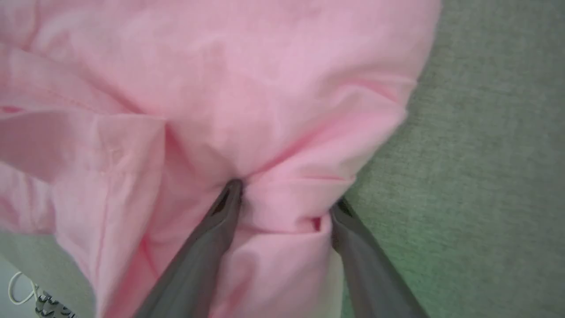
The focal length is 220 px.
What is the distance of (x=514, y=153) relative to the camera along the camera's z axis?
7.5 centimetres

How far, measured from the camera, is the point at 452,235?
80 millimetres

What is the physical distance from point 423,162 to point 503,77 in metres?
0.043

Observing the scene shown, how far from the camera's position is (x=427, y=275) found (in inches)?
3.31

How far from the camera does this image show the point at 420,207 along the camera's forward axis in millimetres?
83

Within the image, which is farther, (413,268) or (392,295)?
(413,268)

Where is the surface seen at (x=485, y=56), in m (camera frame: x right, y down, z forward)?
(0.078, -0.038, 0.079)

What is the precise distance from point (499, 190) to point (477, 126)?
0.024m

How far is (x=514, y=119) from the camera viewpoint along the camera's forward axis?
2.99 inches

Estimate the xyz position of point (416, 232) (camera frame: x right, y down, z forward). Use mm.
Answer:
(53, 30, 84)

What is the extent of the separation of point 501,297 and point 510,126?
6.4cm

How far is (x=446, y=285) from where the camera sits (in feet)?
0.268

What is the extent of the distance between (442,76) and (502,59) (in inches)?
0.88

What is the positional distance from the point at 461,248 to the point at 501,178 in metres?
0.030

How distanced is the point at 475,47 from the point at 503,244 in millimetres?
74

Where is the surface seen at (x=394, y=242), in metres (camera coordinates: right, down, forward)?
(0.046, 0.035, 0.088)

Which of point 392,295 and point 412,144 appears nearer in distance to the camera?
point 392,295

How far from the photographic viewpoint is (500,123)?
0.252 ft

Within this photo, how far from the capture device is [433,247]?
8.2 cm

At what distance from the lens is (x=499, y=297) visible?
77 millimetres
